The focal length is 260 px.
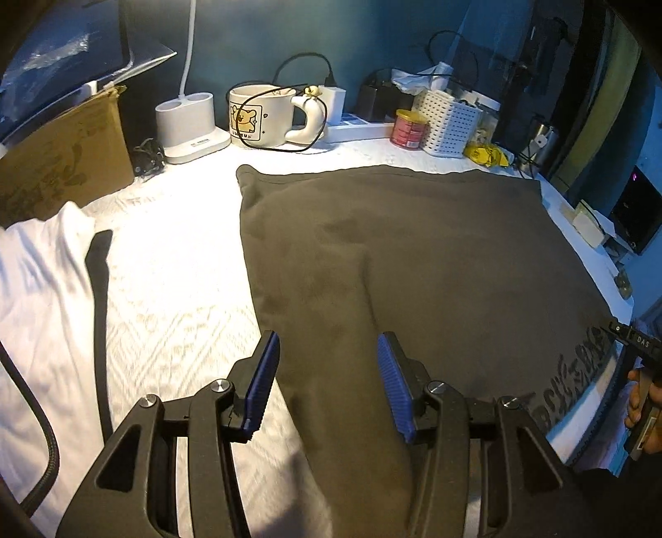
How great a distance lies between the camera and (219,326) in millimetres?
157

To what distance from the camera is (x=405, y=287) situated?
188mm

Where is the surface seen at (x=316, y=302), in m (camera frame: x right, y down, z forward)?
(-0.008, 0.019, 0.162)

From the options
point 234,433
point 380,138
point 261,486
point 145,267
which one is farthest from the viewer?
point 380,138

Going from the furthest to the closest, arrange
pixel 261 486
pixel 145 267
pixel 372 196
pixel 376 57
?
1. pixel 376 57
2. pixel 372 196
3. pixel 145 267
4. pixel 261 486

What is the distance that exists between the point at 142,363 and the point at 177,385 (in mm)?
31

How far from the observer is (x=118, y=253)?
0.563ft

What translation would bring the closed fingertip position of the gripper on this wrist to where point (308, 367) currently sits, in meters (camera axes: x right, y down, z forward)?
(-0.012, 0.019, 0.009)

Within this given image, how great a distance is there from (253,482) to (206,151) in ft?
1.177

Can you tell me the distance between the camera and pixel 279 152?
0.314 m

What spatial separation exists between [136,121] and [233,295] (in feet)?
1.062

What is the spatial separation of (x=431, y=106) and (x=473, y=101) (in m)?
0.096

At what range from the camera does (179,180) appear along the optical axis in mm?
246

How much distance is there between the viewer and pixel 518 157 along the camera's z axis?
0.457m

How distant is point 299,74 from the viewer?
312 millimetres

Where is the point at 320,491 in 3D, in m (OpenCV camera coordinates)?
(-0.005, 0.123, 0.104)

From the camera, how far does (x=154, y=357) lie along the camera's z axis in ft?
0.433

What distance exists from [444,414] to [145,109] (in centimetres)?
44.6

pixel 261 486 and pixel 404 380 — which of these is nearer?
pixel 404 380

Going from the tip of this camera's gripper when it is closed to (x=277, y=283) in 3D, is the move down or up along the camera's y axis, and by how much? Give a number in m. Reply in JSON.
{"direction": "up", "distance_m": 0.028}

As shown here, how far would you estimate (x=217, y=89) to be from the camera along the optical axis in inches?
11.10

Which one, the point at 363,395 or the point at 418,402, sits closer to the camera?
the point at 418,402

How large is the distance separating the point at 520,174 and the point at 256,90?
1.965ft

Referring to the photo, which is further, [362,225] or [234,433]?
[362,225]

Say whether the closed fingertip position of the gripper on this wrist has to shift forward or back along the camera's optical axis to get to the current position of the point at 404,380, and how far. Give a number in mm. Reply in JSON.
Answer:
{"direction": "back", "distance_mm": 50}

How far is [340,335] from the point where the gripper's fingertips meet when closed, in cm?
2.2

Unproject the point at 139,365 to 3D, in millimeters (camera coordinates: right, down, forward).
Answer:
(-126, 61, 126)
